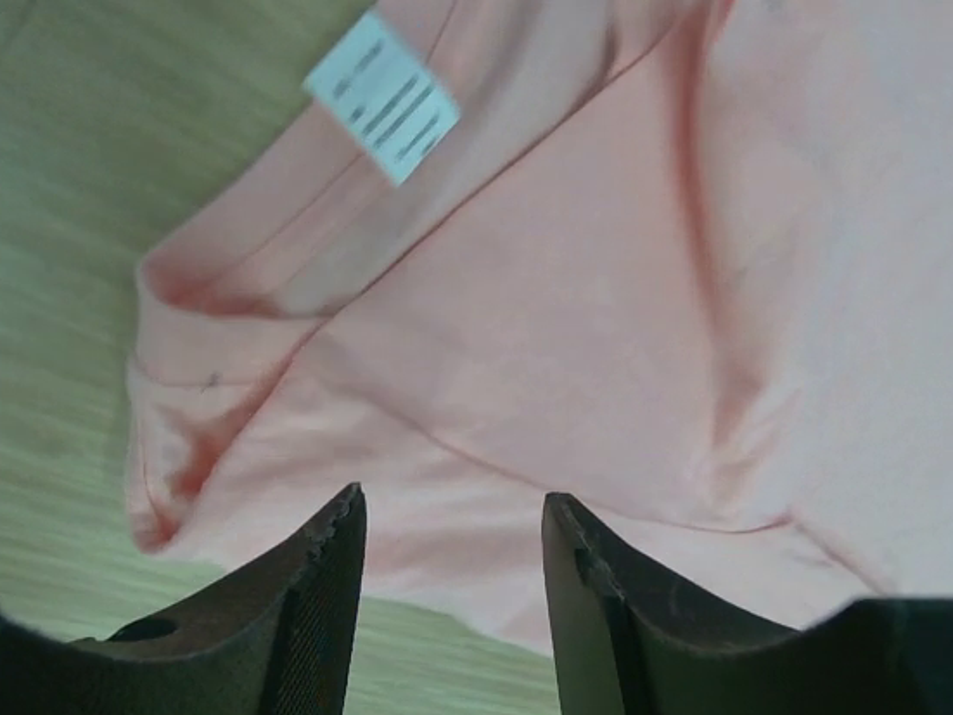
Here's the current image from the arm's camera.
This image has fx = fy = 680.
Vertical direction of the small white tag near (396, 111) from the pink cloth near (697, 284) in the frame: up
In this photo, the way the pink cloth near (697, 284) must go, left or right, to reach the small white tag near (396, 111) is left.
